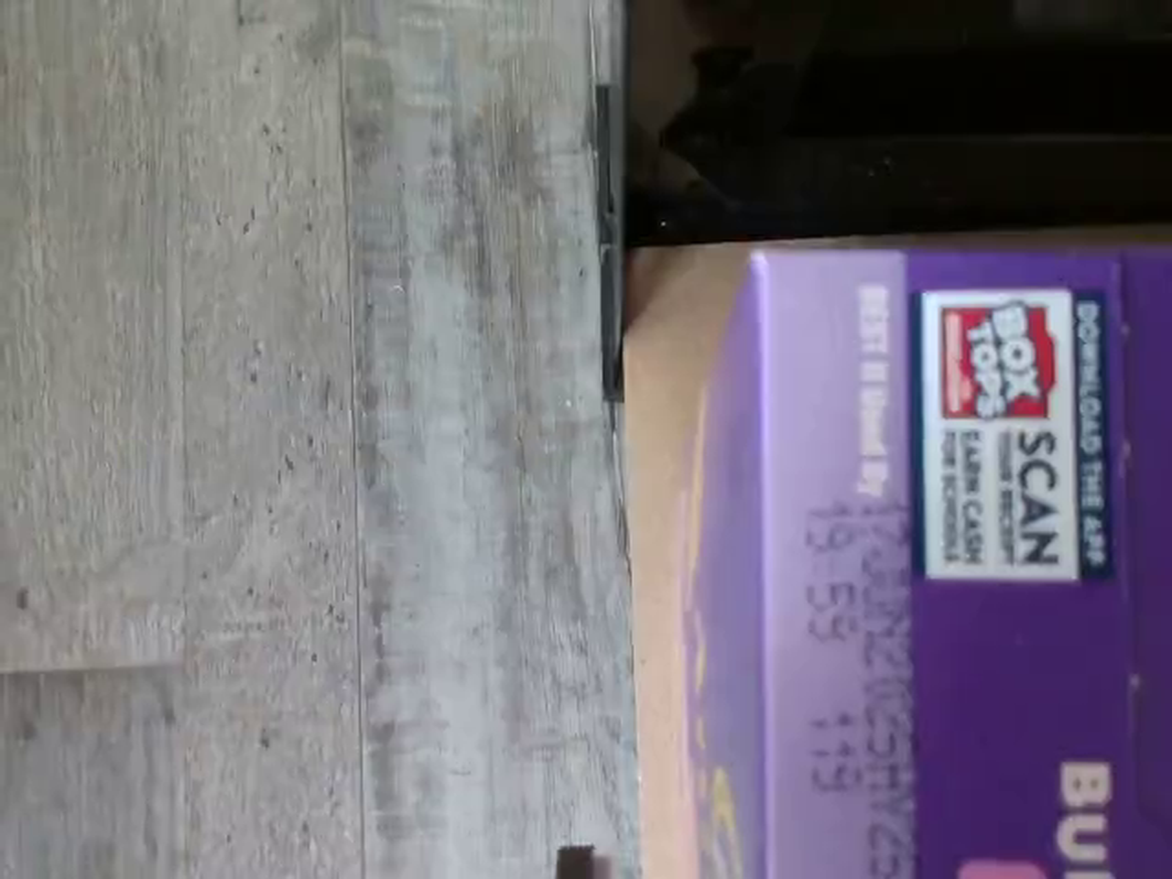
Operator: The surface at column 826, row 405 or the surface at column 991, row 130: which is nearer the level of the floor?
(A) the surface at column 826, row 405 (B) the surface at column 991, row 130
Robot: (B)
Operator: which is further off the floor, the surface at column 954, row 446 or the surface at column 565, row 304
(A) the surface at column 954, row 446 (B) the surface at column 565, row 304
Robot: (A)
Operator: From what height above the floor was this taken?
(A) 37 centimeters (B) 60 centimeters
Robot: (A)
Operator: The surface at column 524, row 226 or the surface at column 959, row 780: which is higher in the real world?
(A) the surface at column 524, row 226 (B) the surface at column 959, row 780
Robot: (B)
